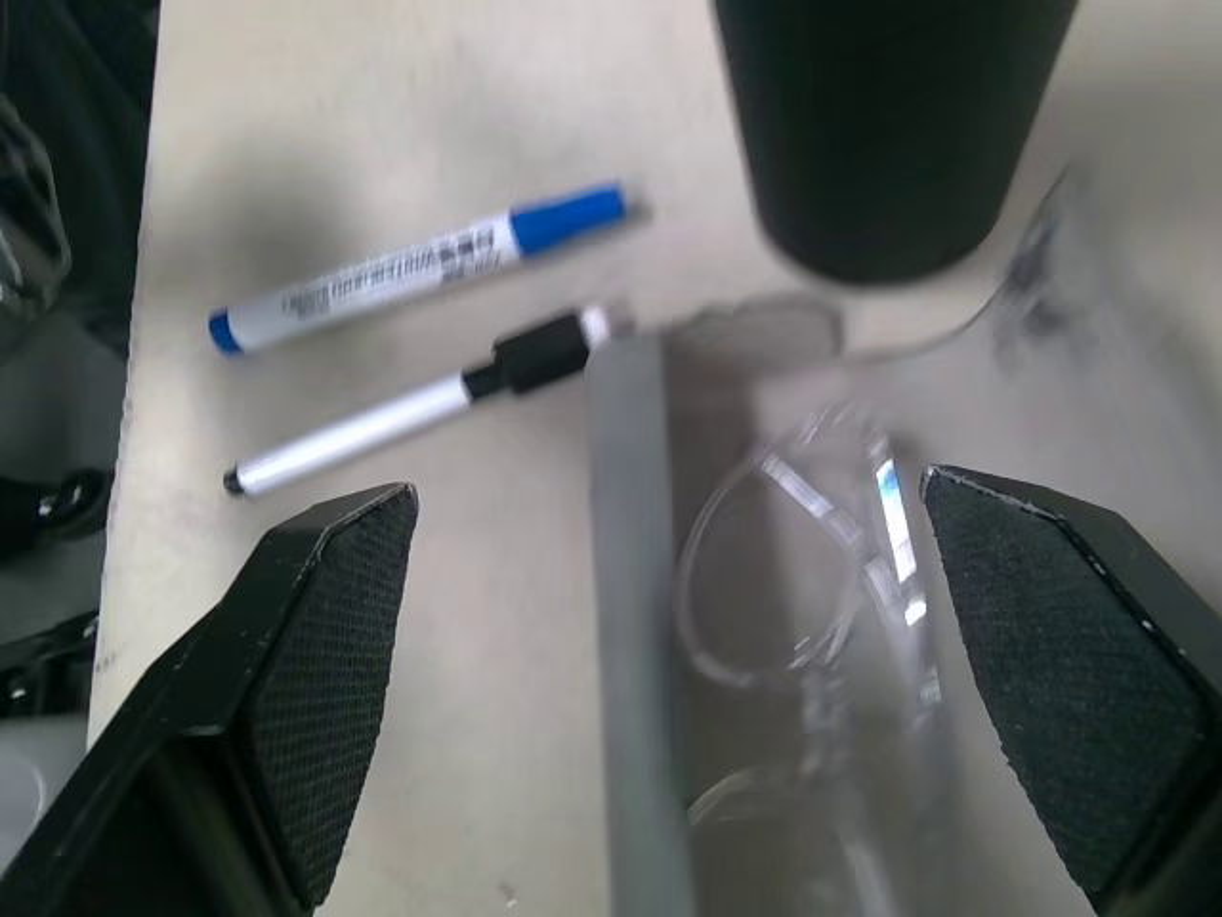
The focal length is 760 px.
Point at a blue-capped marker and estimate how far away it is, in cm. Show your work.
Position in the image: (493, 243)
Edge pixels: (214, 340), (627, 197)
Size in the image = √((627 − 214)² + (340 − 197)²) = 437 px
Real size ≈ 12.7 cm
Distance = focal length × real size ÷ size in the image = 760 × 12.7 ÷ 437 = 22.1 cm
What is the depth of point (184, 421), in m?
0.225
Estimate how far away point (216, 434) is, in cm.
22.0
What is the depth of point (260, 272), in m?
0.241
